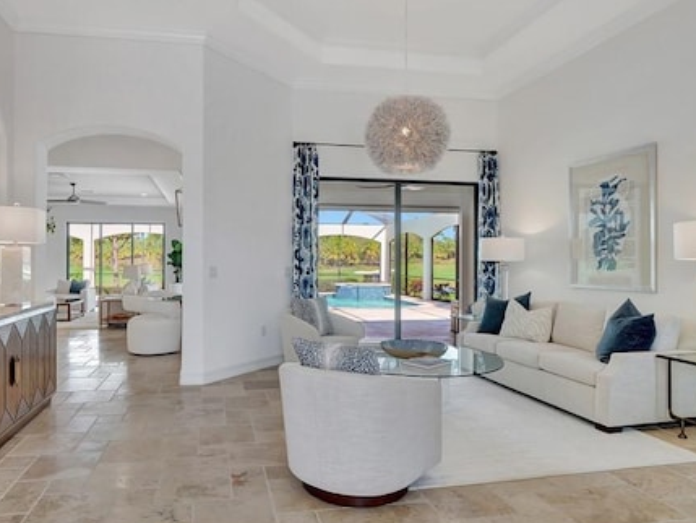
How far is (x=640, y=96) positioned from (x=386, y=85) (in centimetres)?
292

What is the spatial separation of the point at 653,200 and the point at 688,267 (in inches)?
27.7

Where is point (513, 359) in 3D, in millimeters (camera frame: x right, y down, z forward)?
(1625, 977, 5175)

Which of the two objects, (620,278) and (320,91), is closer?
(620,278)

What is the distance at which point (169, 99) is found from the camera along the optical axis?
201 inches

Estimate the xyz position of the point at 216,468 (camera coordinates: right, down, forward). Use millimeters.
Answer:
(-831, 1301, 3101)

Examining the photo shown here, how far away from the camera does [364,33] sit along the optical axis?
583 centimetres

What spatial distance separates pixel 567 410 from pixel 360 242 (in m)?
3.69

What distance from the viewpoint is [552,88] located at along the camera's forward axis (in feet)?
20.8

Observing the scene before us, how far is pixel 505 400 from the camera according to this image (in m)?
4.94

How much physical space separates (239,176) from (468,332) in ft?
10.8

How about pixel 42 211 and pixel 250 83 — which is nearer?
pixel 42 211

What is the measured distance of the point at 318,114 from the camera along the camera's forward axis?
22.0 ft

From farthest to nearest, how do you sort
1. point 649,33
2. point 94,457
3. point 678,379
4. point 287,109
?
1. point 287,109
2. point 649,33
3. point 678,379
4. point 94,457

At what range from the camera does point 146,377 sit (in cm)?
539

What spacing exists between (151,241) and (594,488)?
1306 cm

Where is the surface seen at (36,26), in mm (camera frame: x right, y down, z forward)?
(-3075, -2313, 4744)

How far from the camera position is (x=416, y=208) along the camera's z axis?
751 centimetres

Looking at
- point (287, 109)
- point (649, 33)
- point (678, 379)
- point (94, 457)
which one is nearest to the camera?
point (94, 457)

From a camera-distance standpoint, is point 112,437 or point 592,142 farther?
point 592,142

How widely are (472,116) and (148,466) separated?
20.3 feet

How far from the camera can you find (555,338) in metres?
5.44

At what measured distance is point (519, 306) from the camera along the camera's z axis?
228 inches
